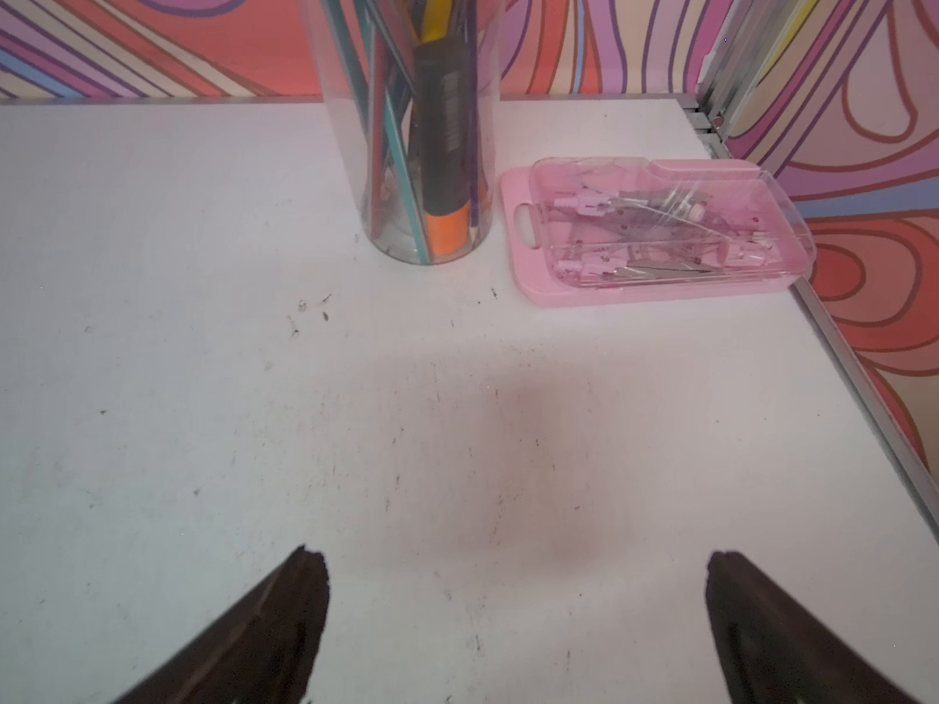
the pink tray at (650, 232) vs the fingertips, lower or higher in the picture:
Higher.
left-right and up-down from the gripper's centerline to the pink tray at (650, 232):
8.4 cm to the right, 3.4 cm up.
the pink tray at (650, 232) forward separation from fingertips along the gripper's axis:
21.8 cm.
